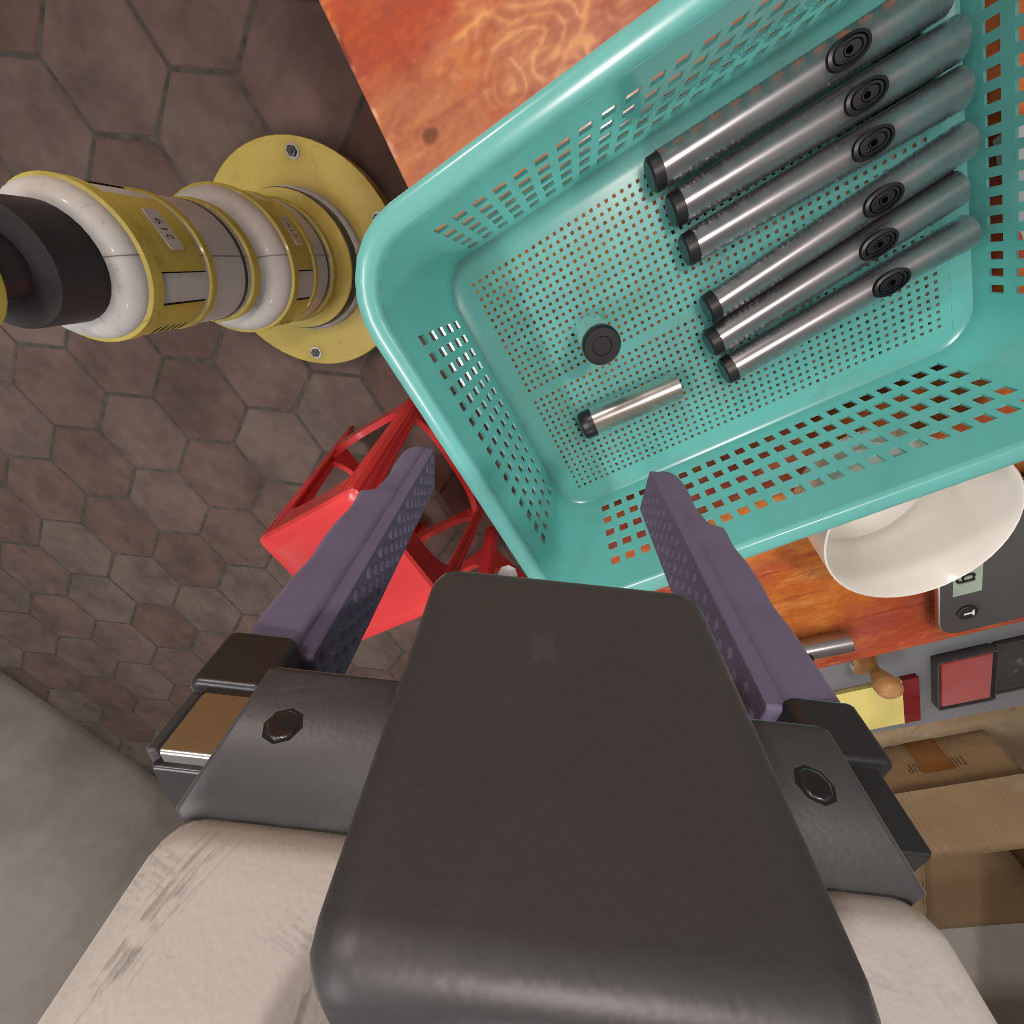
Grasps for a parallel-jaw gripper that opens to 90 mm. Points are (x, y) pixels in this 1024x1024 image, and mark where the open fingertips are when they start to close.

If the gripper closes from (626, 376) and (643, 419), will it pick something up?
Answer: Yes

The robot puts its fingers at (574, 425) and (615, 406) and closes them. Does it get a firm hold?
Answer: No

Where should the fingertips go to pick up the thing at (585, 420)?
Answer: [[618, 378], [634, 425]]

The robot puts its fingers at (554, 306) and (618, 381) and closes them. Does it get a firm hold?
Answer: Yes

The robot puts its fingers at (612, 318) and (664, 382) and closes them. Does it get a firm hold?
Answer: No

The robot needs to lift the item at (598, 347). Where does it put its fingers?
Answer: [[569, 360], [624, 313]]

